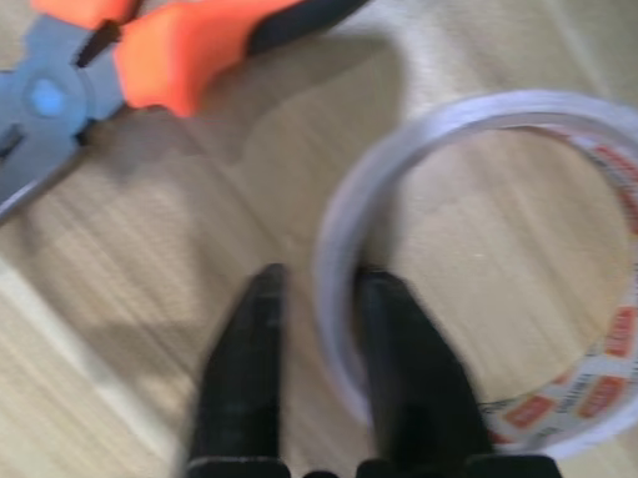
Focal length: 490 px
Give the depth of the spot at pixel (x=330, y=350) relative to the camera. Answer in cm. 11.0 cm.
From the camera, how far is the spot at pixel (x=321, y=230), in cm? 11.6 cm.
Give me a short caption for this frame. Gripper reaching for a tape roll
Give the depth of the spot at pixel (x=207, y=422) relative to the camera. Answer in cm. 7.7 cm.
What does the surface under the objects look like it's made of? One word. Wood
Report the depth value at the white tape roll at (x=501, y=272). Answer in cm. 12.1 cm.
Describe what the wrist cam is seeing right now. The camera looks down at a light brown surface with a wood-grain pattern. A roll of tape lies on the right with the dark gripper fingers on either side of its near wall, and part of a pair of pliers shows at the top left. The image is a bit blurry.
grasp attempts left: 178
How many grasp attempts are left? There are 178 grasp attempts left.
